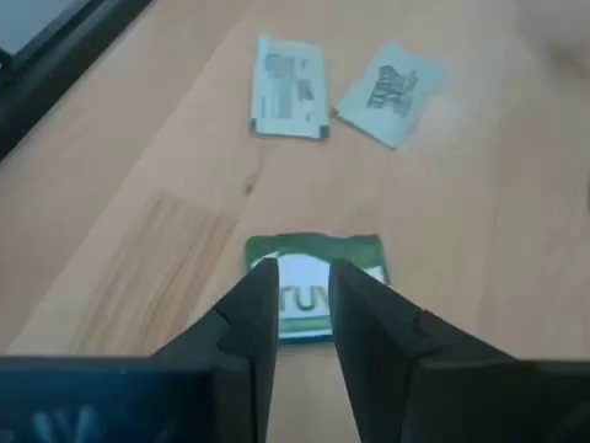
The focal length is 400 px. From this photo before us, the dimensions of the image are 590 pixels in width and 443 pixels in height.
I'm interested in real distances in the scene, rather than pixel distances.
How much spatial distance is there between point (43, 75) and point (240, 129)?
0.287 ft

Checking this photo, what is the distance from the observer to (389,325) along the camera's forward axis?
2.84 inches

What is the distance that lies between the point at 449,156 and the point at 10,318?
0.590 feet

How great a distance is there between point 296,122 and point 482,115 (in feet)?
0.308

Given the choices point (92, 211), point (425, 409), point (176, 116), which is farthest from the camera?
point (176, 116)

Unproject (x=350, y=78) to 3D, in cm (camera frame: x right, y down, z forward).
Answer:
(2.7, -7.0, 19.8)

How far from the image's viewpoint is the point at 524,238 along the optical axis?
0.167m

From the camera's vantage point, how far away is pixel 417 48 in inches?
8.59

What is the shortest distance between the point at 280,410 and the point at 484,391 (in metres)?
0.085

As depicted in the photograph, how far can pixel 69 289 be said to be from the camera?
0.409ft

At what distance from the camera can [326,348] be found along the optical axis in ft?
0.428

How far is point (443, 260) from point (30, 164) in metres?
0.162

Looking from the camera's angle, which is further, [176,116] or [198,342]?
[176,116]

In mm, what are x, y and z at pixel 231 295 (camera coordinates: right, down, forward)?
(-13, 15, 82)

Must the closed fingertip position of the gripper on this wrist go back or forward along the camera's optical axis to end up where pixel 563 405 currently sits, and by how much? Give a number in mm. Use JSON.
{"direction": "back", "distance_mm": 73}

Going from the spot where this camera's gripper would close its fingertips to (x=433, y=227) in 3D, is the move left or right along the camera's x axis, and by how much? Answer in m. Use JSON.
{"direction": "right", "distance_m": 0.052}

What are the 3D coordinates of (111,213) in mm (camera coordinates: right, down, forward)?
(-67, -3, 140)

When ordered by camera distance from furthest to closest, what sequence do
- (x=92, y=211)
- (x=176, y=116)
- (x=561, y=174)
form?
(x=561, y=174), (x=176, y=116), (x=92, y=211)

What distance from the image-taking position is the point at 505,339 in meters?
0.144

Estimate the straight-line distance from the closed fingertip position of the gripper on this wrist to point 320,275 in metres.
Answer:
0.031

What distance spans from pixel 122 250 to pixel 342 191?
8.7cm

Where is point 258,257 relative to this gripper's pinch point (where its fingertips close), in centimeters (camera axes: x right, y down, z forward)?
(-1.5, -0.6, 3.0)

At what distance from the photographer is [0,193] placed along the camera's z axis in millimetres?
136

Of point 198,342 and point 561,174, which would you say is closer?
point 198,342

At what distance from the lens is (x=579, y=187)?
7.32 inches

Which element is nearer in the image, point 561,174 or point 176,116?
point 176,116

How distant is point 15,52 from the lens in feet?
0.541
